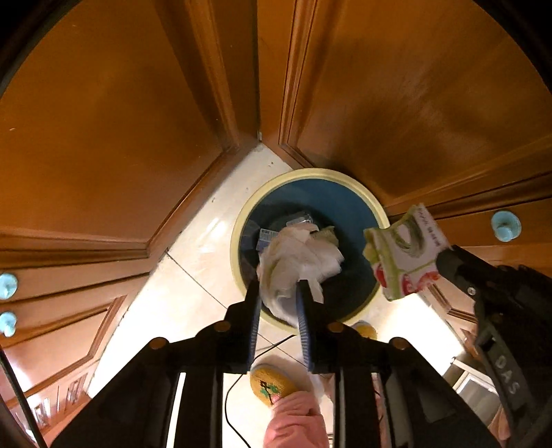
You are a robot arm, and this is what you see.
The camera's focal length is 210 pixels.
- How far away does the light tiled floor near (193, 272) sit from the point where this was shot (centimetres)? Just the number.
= 49.3
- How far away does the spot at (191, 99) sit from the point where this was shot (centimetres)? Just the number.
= 19.7
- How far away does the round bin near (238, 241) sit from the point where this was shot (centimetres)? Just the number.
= 27.5
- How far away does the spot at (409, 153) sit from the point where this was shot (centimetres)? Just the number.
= 18.5
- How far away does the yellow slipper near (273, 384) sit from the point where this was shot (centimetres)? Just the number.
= 43.8
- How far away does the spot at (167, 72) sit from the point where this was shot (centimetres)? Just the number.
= 13.7
